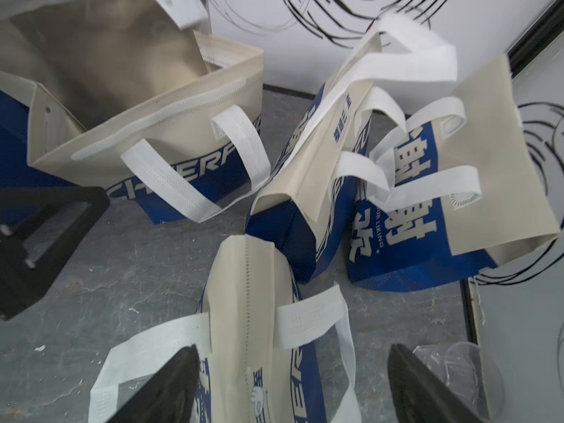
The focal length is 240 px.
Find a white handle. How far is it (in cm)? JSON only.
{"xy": [232, 125], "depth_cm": 23.5}
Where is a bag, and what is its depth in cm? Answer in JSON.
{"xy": [426, 244], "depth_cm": 26.2}
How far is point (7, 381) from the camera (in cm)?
31.2
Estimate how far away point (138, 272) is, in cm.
37.8
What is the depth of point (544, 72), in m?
0.41
